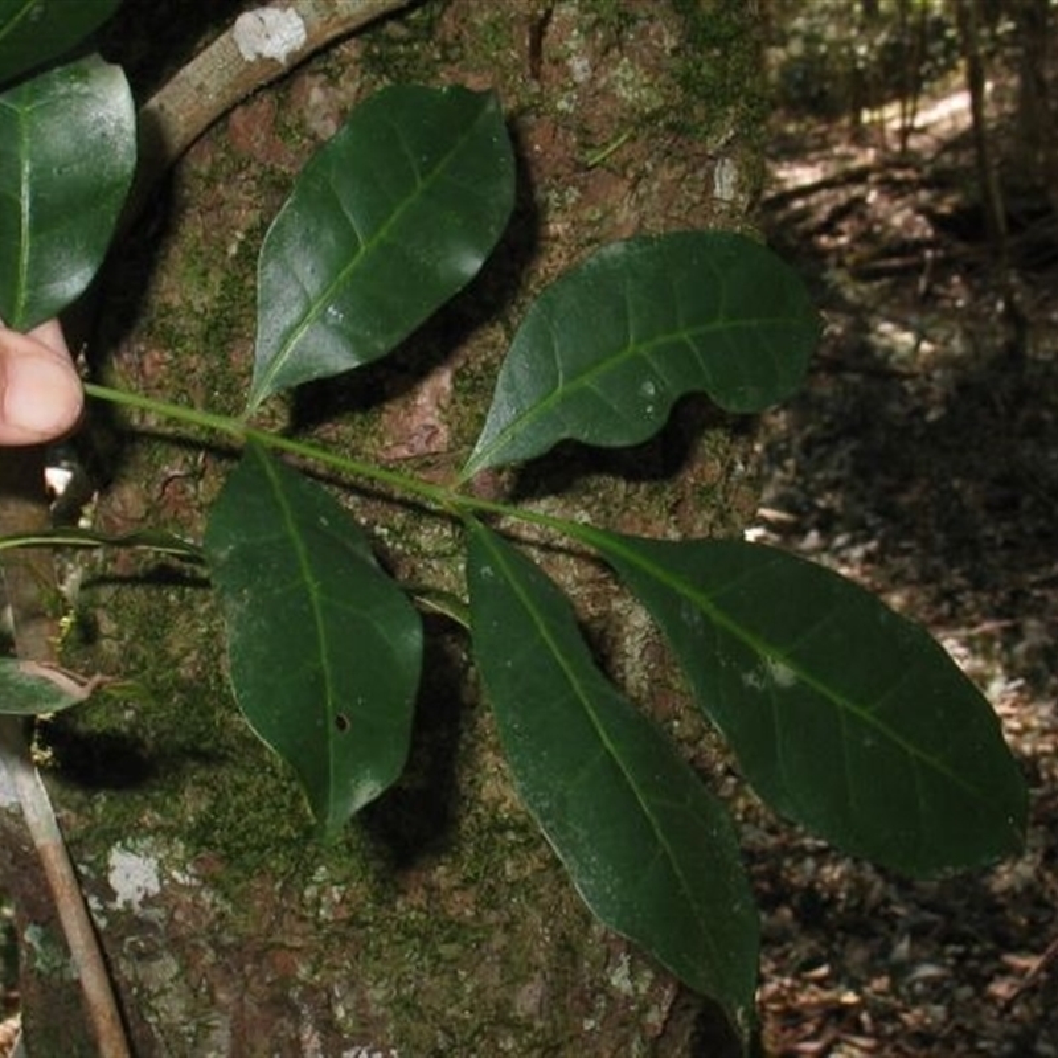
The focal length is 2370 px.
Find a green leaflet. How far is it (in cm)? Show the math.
Pixel: (610, 783)
Endpoints: (471, 529), (745, 1021)
Size in pixels = √((745 − 471)² + (1021 − 529)²) = 563 px
Real size ≈ 10.4 cm
Distance from the camera = focal length × real size ÷ size in pixels = 2370 × 10.4 ÷ 563 = 43.8 cm
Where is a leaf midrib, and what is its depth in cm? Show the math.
Pixel: (776, 653)
Endpoints: (582, 527), (987, 804)
Size in pixels = √((987 − 582)² + (804 − 527)²) = 491 px
Real size ≈ 9.3 cm
Distance from the camera = focal length × real size ÷ size in pixels = 2370 × 9.3 ÷ 491 = 44.9 cm
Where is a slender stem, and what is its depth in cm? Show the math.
Pixel: (339, 462)
Endpoints: (85, 386), (589, 537)
Size in pixels = √((589 − 85)² + (537 − 386)²) = 526 px
Real size ≈ 10.4 cm
Distance from the camera = focal length × real size ÷ size in pixels = 2370 × 10.4 ÷ 526 = 46.9 cm
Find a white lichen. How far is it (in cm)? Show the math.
Pixel: (269, 33)
Endpoints: (232, 36), (304, 31)
Size in pixels = √((304 − 232)² + (36 − 31)²) = 72 px
Real size ≈ 1.7 cm
Distance from the camera = focal length × real size ÷ size in pixels = 2370 × 1.7 ÷ 72 = 56.0 cm
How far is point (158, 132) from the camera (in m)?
0.547
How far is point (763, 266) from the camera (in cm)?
49.4
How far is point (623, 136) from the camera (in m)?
0.566
